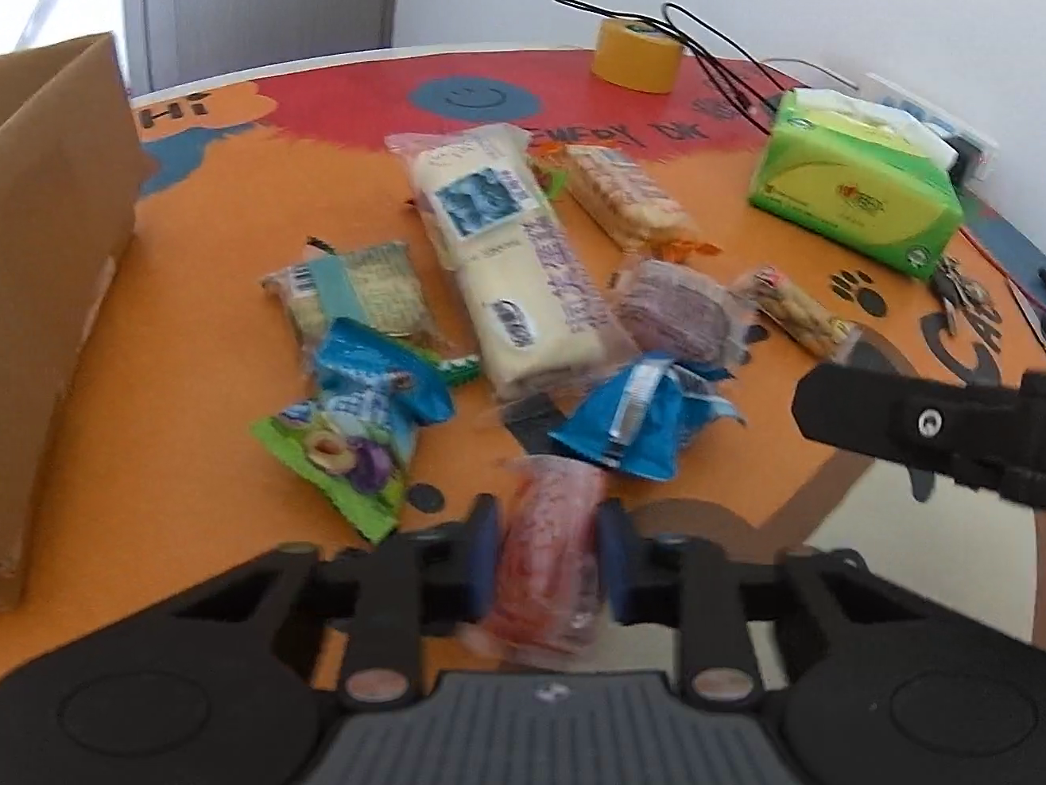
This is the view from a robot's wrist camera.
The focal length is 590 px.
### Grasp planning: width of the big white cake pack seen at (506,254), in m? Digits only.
0.044

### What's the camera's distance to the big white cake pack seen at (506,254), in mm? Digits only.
204

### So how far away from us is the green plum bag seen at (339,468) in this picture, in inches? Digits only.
6.1

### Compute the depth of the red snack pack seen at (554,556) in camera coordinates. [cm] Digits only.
13.1

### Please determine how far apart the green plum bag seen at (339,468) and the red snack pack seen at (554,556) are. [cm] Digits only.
6.6

